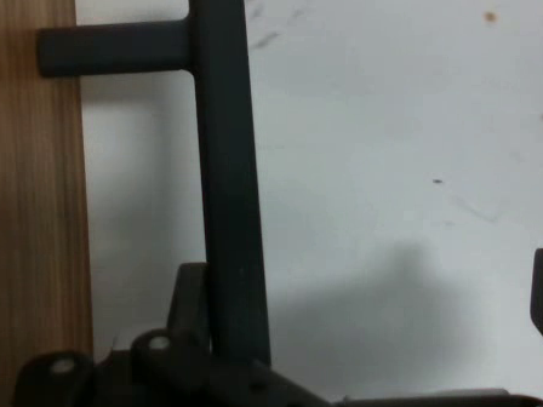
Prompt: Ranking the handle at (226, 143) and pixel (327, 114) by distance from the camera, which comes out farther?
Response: pixel (327, 114)

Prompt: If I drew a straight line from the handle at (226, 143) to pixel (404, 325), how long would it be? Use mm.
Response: 106 mm

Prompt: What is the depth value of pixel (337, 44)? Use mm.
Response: 255 mm

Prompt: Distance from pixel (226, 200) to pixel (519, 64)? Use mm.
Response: 134 mm

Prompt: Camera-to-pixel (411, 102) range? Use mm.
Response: 254 mm

